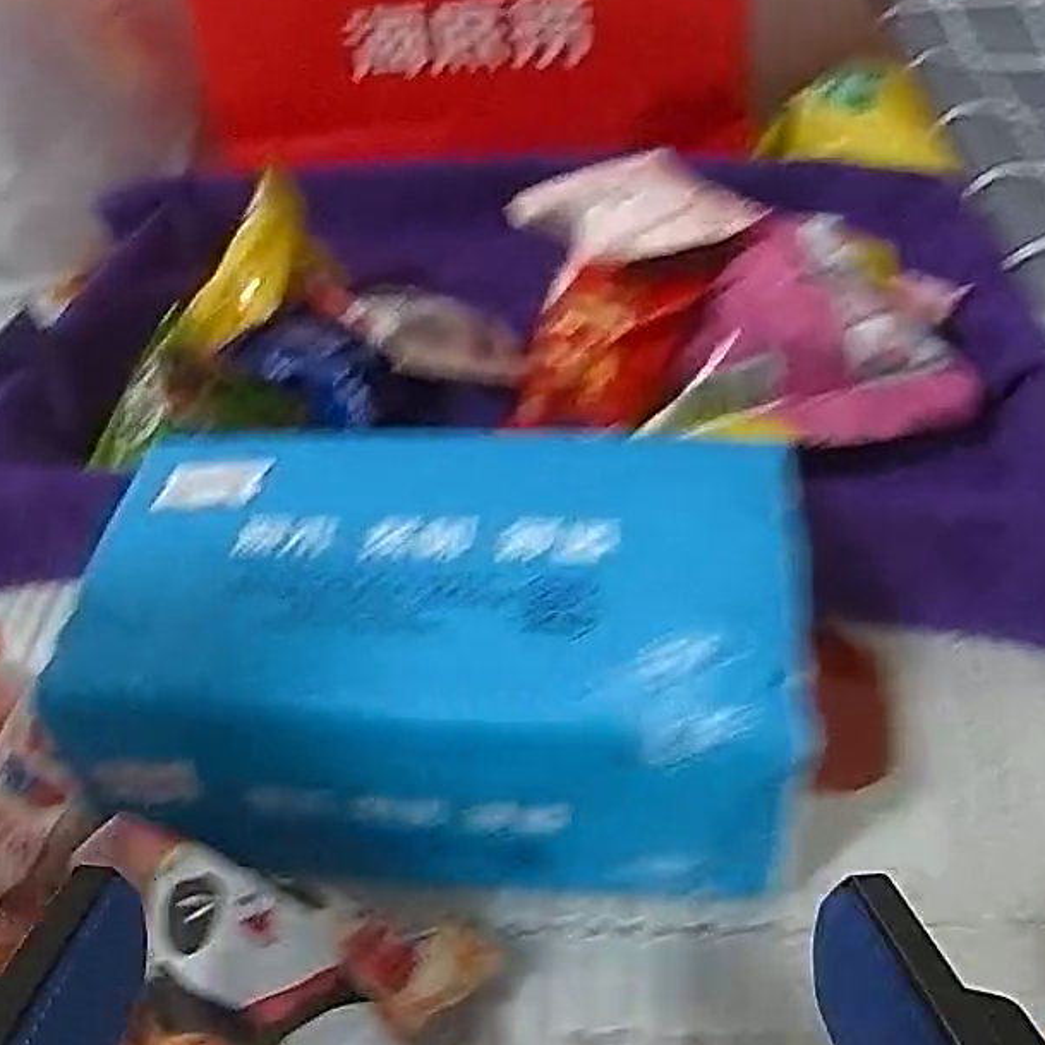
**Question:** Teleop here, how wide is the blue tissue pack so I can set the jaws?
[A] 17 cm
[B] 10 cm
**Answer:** [B]

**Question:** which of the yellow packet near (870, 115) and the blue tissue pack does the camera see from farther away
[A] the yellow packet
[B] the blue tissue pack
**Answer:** [A]

